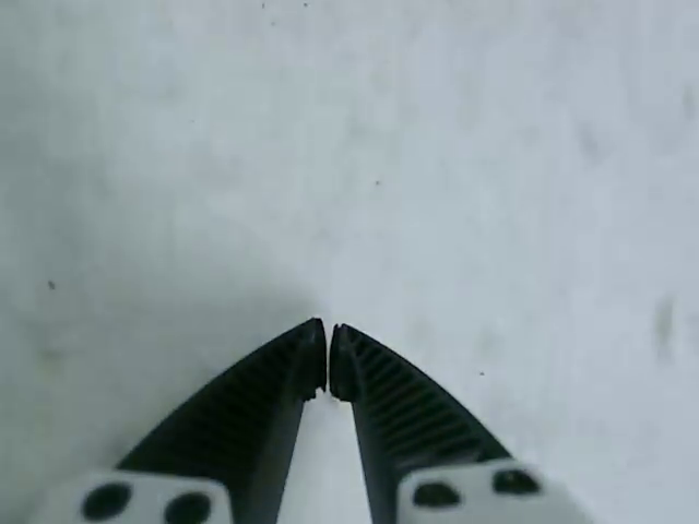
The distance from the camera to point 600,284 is 6.1 in.
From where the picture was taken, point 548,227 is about 6.1 in away.
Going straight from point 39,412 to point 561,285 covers 6.0 in.
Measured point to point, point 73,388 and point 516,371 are 4.8 in apart.
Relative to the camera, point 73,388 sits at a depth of 5.1 in.
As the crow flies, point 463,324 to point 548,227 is 1.6 in.
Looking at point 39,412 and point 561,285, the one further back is point 561,285.
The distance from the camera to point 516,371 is 5.8 in.
